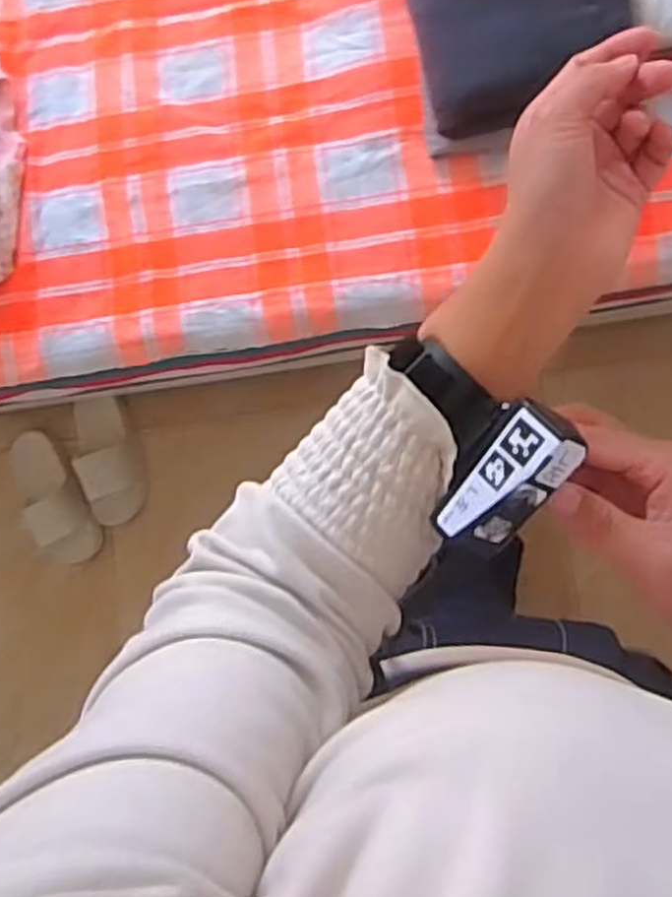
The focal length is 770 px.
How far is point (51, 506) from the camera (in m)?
1.407
